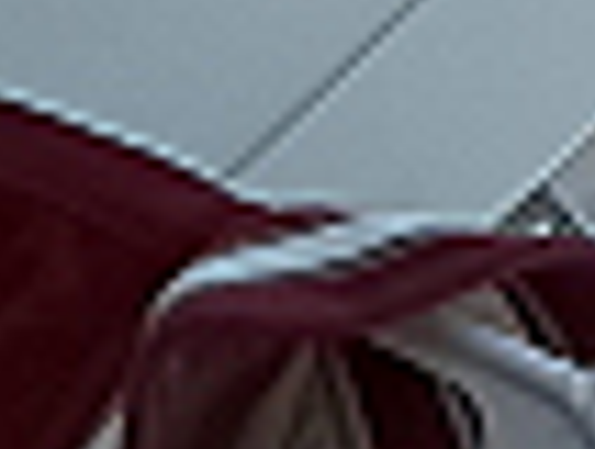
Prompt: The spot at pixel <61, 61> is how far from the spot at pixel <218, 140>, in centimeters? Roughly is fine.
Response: 8 cm

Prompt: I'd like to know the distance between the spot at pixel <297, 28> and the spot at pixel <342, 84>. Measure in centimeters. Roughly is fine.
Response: 3 cm

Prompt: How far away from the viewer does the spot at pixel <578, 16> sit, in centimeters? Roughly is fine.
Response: 43 cm

